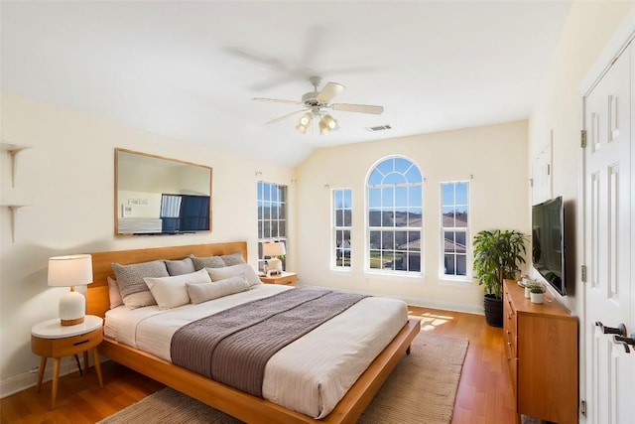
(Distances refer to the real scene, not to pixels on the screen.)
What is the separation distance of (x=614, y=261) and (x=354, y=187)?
4462mm

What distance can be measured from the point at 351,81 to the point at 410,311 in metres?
3.59

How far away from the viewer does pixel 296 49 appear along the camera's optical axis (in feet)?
8.53

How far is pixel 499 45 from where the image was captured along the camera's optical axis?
256 cm

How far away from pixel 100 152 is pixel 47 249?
3.62 ft

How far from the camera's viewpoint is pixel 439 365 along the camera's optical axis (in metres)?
3.13

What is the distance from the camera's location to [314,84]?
3.19 m

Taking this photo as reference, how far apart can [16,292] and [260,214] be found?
3423 millimetres

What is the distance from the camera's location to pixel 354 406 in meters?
1.94

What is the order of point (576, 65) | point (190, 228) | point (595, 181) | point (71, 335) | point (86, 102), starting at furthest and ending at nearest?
point (190, 228) → point (86, 102) → point (71, 335) → point (576, 65) → point (595, 181)

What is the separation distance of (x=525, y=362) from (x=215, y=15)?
3256mm

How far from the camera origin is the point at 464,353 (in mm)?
3418

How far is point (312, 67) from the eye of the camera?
2.90 metres

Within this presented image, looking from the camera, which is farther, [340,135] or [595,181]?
[340,135]

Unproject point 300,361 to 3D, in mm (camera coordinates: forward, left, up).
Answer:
(2000, 112, -964)

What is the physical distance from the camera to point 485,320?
176 inches

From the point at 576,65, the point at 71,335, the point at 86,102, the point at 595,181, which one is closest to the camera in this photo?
the point at 595,181

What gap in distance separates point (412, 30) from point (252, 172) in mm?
3602

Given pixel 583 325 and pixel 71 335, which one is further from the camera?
pixel 71 335

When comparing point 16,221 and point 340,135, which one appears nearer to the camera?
point 16,221

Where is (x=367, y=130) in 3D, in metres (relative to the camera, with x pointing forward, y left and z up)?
(4.98, -0.80, 1.30)

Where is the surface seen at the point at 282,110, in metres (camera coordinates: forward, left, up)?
(4.08, 0.46, 1.33)

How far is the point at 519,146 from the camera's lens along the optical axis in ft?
14.8
